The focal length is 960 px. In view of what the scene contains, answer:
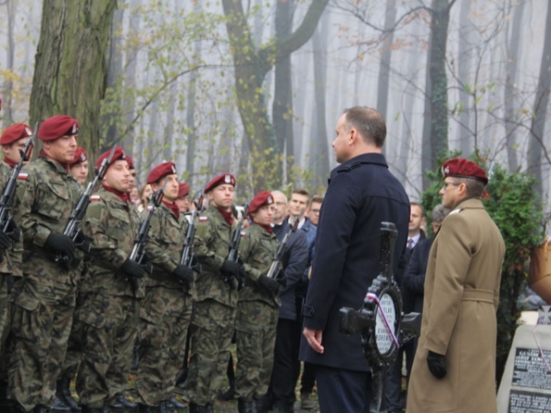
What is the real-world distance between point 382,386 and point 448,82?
1615 centimetres

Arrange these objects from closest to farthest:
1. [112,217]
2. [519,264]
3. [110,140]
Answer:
1. [112,217]
2. [519,264]
3. [110,140]

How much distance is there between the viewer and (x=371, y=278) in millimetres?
5333

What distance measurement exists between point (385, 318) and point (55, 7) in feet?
24.2

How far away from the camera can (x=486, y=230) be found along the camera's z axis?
20.8ft

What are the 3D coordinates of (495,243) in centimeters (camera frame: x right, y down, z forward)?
(147, 24, 641)

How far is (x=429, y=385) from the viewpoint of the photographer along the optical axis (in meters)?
6.20

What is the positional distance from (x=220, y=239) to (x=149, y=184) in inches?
41.5

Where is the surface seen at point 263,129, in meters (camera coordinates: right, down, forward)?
(-0.26, -1.67, 20.77)

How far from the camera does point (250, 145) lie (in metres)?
20.7

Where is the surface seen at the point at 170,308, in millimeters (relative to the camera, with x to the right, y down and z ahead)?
(-941, 920, 8669)

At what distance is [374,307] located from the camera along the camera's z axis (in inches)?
185

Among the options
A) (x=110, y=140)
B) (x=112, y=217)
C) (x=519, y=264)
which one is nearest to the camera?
(x=112, y=217)

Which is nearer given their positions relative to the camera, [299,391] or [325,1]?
[299,391]

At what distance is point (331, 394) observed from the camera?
5.25 meters

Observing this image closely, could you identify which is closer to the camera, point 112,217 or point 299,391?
point 112,217

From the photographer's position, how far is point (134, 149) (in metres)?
20.5

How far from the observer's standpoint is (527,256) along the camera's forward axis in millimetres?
10782

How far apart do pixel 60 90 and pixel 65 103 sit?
0.51 ft

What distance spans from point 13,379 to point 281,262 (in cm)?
356

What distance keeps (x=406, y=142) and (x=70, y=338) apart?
43.4 feet

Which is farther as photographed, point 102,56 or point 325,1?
point 325,1

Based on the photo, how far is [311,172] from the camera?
2045 centimetres
